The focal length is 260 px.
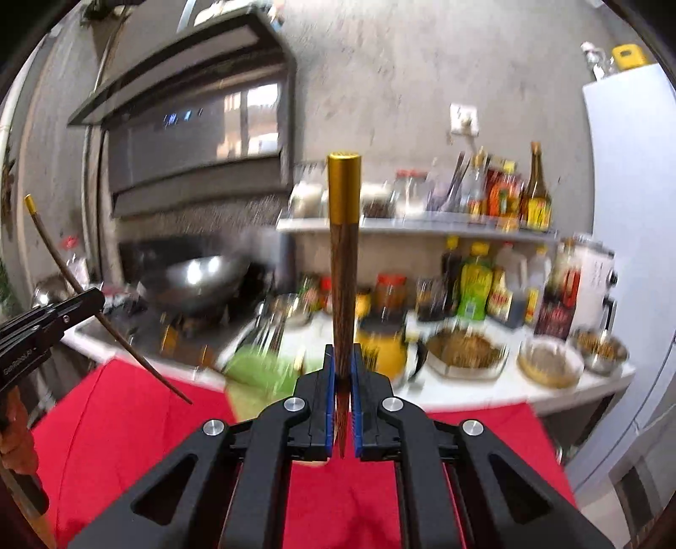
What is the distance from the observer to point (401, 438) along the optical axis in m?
0.06

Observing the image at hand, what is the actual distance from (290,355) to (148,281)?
0.51 metres

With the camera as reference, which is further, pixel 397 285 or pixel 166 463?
pixel 397 285

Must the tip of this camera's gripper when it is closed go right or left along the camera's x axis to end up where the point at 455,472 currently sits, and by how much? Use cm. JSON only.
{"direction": "right", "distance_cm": 3.1}

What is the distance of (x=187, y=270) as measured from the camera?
2.546 ft

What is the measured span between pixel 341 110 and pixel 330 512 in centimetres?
90.0

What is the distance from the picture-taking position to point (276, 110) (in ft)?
1.99

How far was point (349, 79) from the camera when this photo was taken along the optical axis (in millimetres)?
596

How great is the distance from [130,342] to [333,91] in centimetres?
94.7

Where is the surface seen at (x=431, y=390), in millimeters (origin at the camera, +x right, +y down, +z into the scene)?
(175, 199, 458)

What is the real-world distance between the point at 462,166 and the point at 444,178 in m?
0.06

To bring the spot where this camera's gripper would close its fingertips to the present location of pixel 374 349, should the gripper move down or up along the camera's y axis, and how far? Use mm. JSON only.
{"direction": "down", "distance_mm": 64}

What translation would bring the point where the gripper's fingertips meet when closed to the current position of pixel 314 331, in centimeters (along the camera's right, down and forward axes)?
(-7.2, 7.9, 56.6)

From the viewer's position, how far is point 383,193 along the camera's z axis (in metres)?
0.62

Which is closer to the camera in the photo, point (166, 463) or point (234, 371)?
point (166, 463)

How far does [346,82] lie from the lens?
60.1cm

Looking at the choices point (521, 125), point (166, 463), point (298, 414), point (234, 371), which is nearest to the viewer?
point (166, 463)

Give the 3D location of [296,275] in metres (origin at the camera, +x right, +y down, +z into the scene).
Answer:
(-0.142, -0.044, 0.828)

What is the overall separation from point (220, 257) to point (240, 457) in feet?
2.84

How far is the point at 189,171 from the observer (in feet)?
2.36

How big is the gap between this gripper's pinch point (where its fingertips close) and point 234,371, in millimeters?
254

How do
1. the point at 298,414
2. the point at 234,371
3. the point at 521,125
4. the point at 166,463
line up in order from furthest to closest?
the point at 521,125
the point at 234,371
the point at 298,414
the point at 166,463

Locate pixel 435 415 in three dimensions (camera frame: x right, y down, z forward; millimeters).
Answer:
(163, 218, 390)

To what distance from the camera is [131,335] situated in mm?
565

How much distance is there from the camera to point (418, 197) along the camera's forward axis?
2.009 ft

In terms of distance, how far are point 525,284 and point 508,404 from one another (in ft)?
1.32

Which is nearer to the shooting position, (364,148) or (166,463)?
(166,463)
